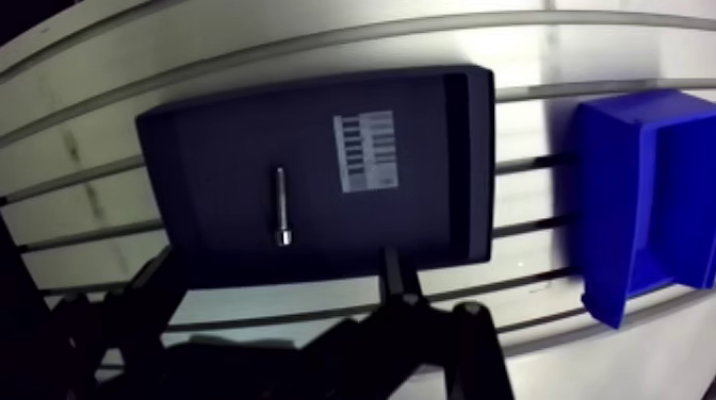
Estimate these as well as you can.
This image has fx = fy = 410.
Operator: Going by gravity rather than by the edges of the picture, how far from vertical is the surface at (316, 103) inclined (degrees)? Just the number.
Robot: 89
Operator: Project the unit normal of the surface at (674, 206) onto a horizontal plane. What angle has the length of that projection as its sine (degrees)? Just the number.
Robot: 82
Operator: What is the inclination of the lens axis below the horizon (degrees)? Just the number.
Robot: 66
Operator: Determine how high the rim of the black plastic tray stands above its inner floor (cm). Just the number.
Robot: 2.3
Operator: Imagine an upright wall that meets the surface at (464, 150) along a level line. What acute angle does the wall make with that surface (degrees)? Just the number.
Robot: 15
